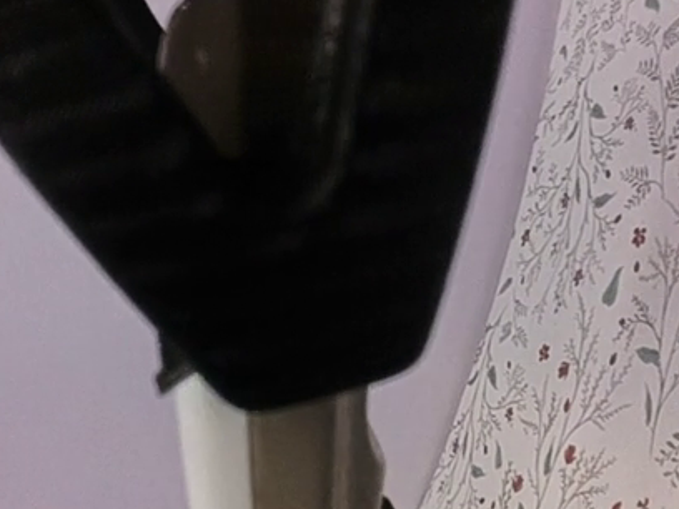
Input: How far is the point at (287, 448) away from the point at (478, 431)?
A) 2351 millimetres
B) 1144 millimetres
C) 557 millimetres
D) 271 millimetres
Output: C
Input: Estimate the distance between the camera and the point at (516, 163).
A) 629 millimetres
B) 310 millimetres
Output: A
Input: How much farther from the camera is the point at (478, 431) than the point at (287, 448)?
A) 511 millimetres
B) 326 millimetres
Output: A
